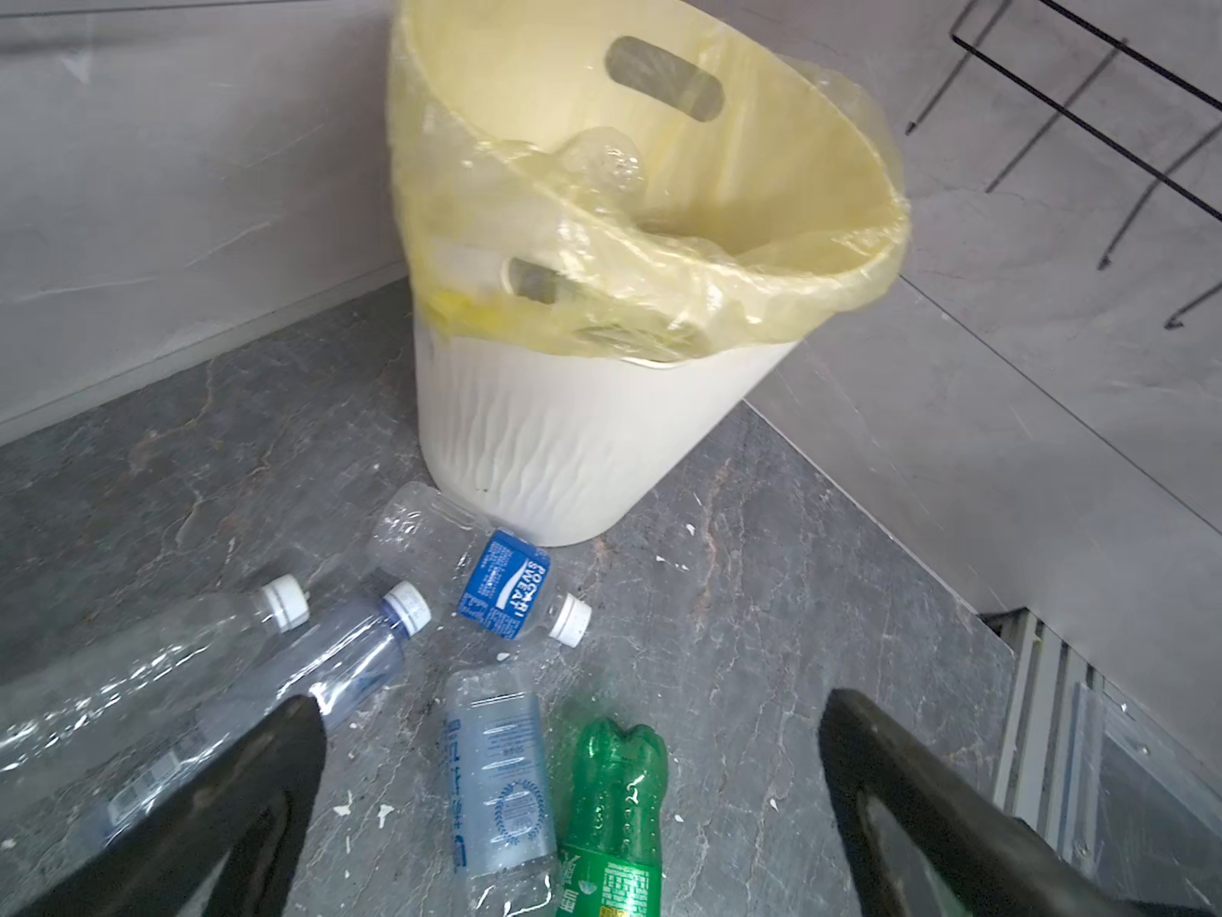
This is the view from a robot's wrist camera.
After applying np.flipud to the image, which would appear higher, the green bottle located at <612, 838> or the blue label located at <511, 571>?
The green bottle
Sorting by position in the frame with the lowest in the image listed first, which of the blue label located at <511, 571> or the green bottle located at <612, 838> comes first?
The green bottle
